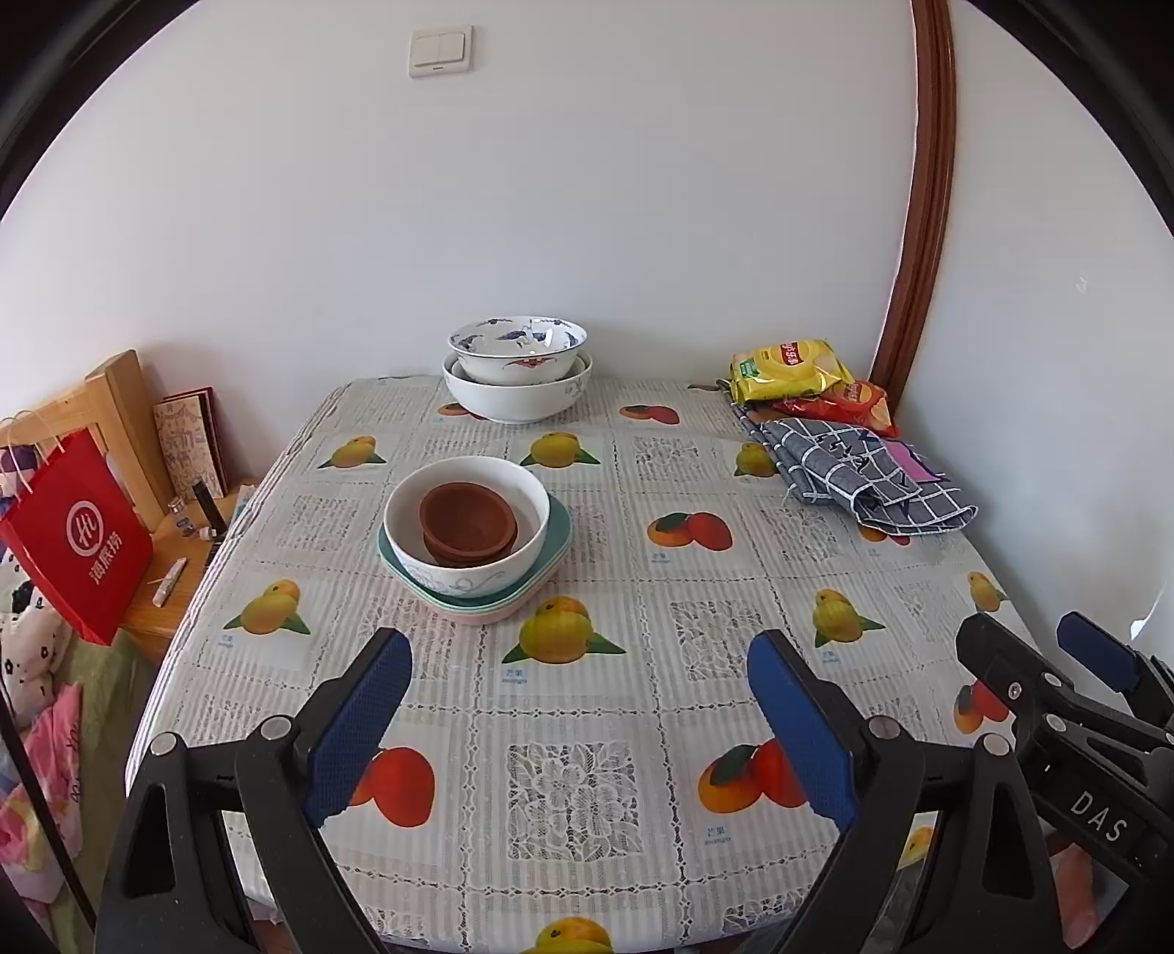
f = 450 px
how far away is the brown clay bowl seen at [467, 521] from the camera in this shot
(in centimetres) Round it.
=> Around 33cm
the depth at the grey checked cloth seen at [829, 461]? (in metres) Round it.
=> Around 0.44m
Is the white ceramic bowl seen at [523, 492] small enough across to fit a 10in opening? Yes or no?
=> Yes
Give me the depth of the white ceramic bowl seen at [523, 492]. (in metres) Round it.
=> Around 0.35m
